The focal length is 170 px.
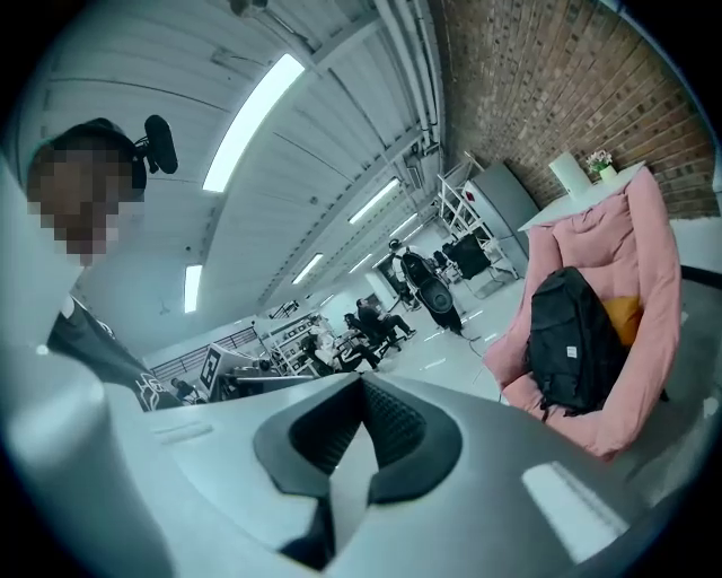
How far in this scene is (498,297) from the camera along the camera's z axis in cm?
210.9

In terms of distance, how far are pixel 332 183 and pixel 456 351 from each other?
296.0 cm

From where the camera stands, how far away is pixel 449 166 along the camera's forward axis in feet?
9.572

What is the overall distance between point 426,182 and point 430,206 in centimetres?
62.6

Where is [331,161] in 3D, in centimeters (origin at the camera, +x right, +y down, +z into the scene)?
(-41.7, -177.5, 202.2)

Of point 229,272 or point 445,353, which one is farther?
point 229,272

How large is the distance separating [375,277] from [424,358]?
108.68 inches

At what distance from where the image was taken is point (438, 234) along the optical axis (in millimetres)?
4193

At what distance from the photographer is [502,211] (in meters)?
1.533

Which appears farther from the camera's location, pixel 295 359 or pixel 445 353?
pixel 295 359

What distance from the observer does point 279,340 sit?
395.4 centimetres

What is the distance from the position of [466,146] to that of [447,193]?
0.954 meters

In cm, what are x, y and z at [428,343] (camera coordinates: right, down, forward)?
(103.2, 82.7, 247.5)

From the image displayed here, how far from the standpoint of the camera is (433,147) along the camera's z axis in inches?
89.43

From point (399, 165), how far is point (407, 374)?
3.611m

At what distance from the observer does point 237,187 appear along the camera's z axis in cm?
138.2

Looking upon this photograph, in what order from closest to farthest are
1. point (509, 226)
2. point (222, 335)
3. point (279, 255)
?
point (509, 226)
point (279, 255)
point (222, 335)

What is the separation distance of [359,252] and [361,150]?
2.580 metres

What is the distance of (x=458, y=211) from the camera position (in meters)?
2.607

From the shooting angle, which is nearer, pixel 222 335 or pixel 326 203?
pixel 326 203

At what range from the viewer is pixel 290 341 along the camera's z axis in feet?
13.121

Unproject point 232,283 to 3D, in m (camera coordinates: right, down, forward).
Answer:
(-2.504, -0.123, 2.880)

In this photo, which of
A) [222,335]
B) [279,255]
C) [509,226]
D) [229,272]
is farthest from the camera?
[222,335]
